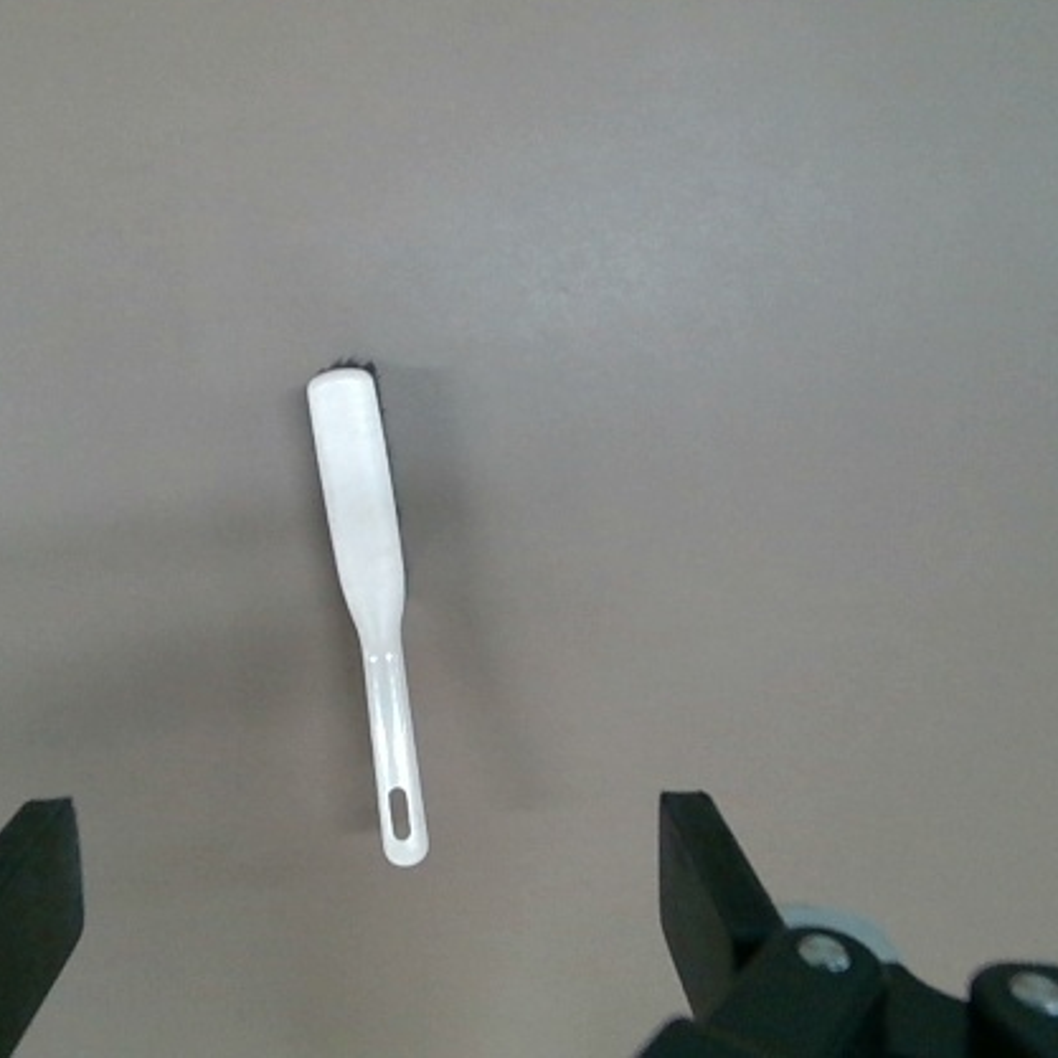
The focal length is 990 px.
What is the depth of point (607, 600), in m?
0.60
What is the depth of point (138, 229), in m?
0.59
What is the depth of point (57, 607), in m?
0.61
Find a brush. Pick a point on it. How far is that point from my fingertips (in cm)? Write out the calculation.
Where the fingertips would meet: at (370, 810), depth ≈ 16.4 cm
Brush: at (346, 417), depth ≈ 54.3 cm
Forward = object depth − fingertip depth = 54.3 − 16.4 = 37.9 cm
Right of the fingertips ≈ -3.8 cm
Down from the fingertips ≈ -7.9 cm
Straight-line distance = √(forward² + right² + down²) = √(37.9² + (-3.8)² + (-7.9)²) = 38.9 cm
